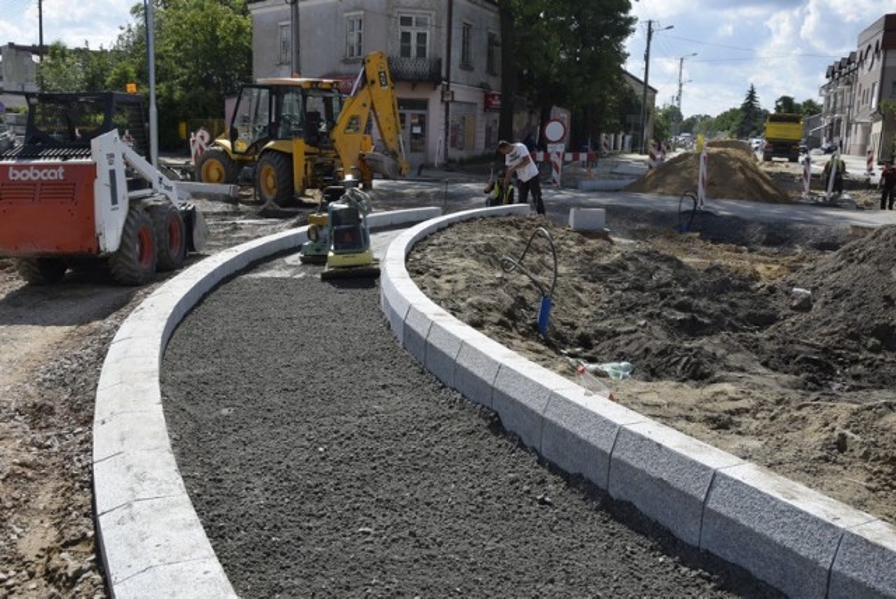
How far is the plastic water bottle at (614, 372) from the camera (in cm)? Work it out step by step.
Opposite edges: (601, 368), (633, 366)
True size ≈ 27.0 cm
Size in pixels = √((633 - 601)² + (368 - 366)²) = 32 px
Focal length ≈ 880 px
Depth = focal length × true size / size in pixels = 880 × 27.0 / 32 = 742.5 cm
